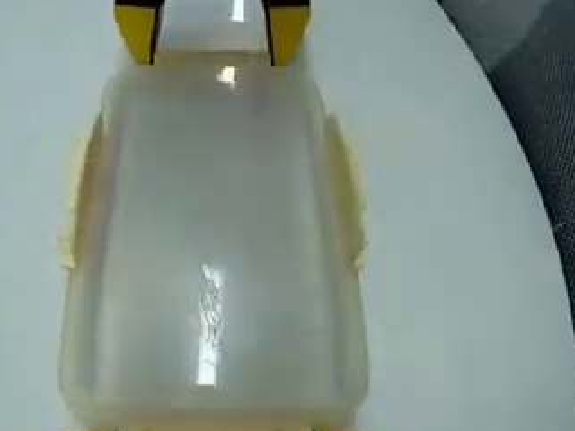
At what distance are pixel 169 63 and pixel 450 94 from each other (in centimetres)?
17.8

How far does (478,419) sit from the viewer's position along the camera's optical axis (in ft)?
0.42

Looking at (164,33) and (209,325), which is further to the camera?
(164,33)

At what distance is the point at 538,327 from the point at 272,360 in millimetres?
136

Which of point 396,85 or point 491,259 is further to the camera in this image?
point 396,85

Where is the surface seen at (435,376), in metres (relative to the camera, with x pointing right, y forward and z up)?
(0.062, 0.137, -0.063)

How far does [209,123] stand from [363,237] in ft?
0.30

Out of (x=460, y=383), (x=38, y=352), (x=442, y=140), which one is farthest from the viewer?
(x=442, y=140)

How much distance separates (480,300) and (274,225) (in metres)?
0.10

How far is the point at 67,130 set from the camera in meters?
0.17

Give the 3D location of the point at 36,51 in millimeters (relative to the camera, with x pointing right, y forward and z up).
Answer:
(-163, 201, 119)

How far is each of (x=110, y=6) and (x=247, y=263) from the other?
229mm

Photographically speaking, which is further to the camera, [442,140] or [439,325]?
[442,140]

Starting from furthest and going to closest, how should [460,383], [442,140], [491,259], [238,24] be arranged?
[238,24], [442,140], [491,259], [460,383]

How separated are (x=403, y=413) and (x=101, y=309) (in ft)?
0.40

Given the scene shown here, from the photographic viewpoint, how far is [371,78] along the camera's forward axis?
221 mm

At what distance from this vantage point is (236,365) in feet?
0.42

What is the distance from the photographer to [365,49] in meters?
0.24

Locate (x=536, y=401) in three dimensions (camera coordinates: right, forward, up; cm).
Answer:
(12.3, 13.7, -8.2)

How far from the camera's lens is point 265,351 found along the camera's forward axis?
131 millimetres

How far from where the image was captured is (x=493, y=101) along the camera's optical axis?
24.0 centimetres

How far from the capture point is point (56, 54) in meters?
0.20

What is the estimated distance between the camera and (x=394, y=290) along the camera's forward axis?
0.15 metres
